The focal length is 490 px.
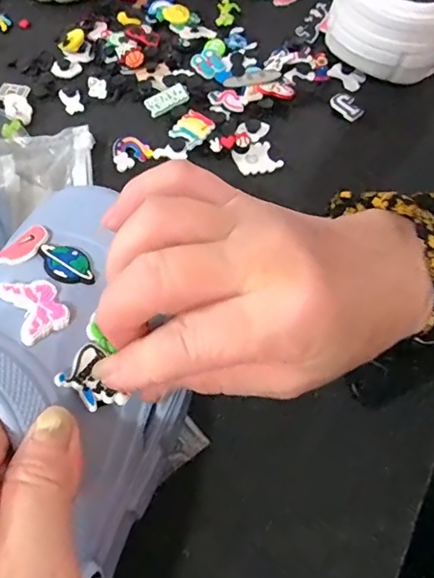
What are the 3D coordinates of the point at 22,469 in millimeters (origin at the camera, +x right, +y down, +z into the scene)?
(-59, 54, 148)

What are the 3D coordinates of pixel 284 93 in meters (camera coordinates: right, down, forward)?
(0.053, -0.155, 0.384)

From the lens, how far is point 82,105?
0.38 meters

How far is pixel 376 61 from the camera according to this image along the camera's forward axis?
366mm

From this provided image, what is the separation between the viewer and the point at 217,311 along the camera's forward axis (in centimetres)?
16.7

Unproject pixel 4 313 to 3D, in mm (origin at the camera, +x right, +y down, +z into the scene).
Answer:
(-83, 10, 186)

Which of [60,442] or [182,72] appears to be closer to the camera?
[60,442]

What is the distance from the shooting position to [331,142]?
381mm

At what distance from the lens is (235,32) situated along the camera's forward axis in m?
0.42

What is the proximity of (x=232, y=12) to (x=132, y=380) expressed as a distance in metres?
0.38

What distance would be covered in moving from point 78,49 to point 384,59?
24.7cm

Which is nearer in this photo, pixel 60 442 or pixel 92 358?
pixel 60 442

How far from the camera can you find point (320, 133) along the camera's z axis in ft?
1.25

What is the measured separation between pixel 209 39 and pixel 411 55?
16.0 centimetres

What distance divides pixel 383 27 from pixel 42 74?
0.27 m

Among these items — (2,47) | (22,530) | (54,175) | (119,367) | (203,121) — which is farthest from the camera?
(2,47)

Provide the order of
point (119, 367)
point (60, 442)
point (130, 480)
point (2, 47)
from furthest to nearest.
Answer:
point (2, 47)
point (130, 480)
point (119, 367)
point (60, 442)

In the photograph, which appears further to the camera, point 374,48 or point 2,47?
point 2,47

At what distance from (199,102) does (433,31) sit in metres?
0.17

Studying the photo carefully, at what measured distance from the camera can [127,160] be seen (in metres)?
0.35

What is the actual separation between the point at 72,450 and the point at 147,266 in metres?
0.07

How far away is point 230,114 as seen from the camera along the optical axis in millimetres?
374

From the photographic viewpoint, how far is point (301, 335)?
165 mm
